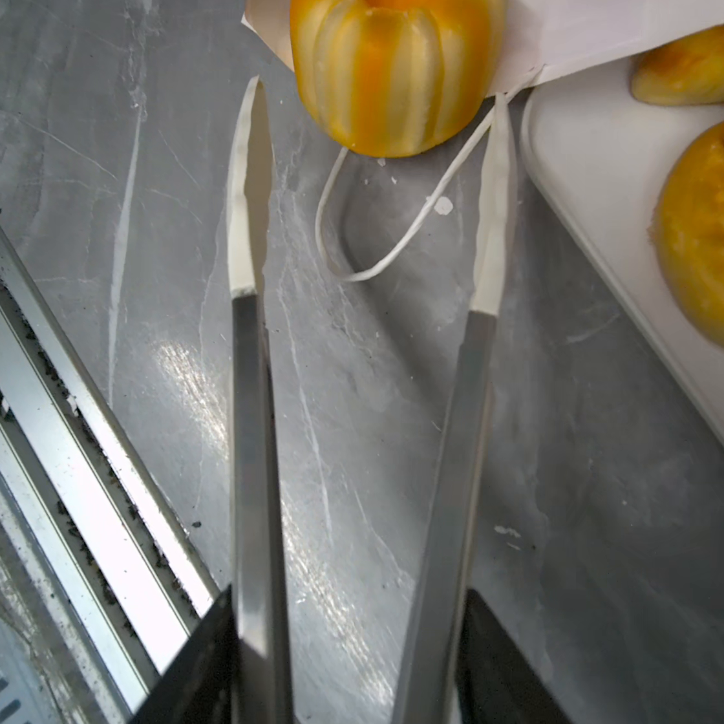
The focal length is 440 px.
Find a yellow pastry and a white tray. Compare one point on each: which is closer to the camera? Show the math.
Yellow pastry: at (392, 51), depth ~ 16.1 cm
White tray: at (604, 145), depth ~ 20.6 cm
Compare the depths: 16.1 < 20.6
Closer to the camera: yellow pastry
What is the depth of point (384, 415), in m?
0.207
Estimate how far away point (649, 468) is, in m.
0.194
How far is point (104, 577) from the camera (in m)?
0.217
